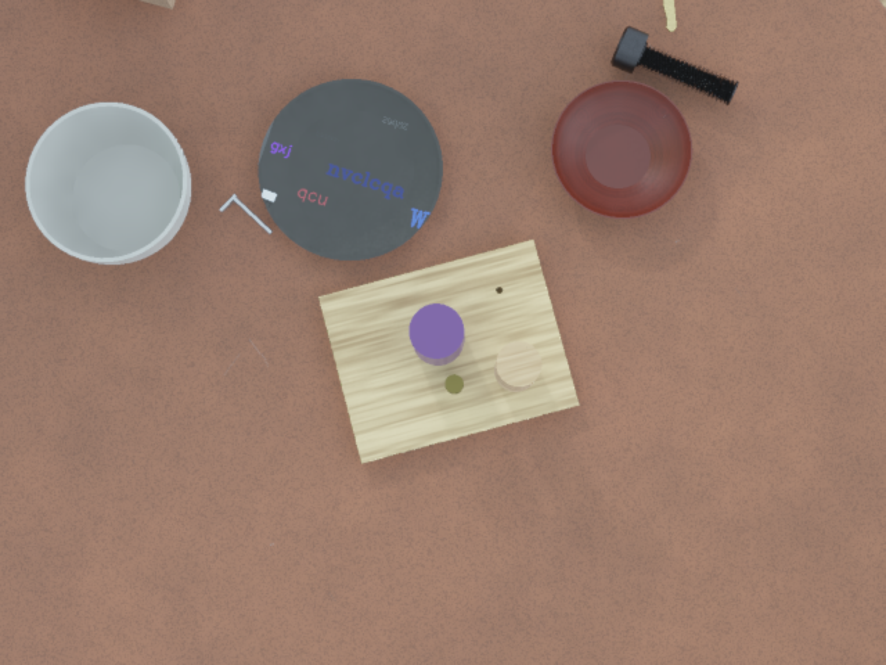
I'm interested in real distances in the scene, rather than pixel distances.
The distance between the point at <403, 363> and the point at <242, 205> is 6.5 inches.
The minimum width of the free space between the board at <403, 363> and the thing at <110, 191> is 4.3 inches.
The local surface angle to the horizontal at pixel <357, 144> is 0 deg.
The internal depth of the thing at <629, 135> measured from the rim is 0.9 inches.
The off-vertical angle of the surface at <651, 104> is 47 deg.
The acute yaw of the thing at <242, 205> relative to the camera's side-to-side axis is 43 deg.
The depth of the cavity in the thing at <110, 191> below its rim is 2.2 inches.
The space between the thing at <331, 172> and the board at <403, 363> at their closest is 0.7 inches.
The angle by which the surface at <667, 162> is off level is 38 deg.
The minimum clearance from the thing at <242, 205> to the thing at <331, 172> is 0.3 inches.
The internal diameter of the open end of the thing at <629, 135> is 3.9 inches.
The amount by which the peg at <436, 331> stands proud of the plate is 2.5 inches.
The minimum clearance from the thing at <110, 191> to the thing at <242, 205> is 0.9 inches.
